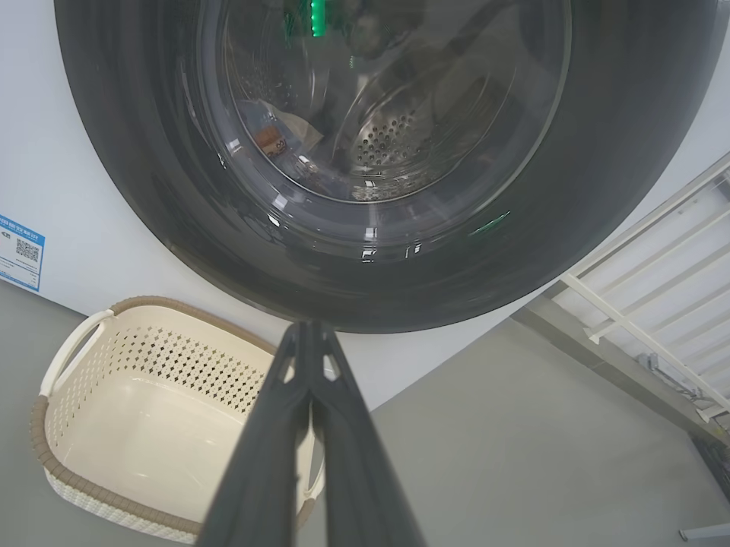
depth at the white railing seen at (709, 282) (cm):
151.0
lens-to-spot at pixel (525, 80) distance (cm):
29.3
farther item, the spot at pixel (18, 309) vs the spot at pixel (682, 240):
spot at pixel (682, 240)
